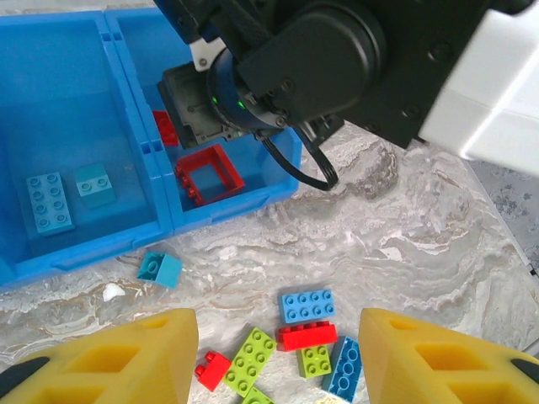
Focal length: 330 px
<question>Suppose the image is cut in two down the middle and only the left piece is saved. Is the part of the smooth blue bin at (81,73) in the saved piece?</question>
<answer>Yes</answer>
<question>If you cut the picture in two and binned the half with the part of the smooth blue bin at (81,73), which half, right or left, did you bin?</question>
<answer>Left</answer>
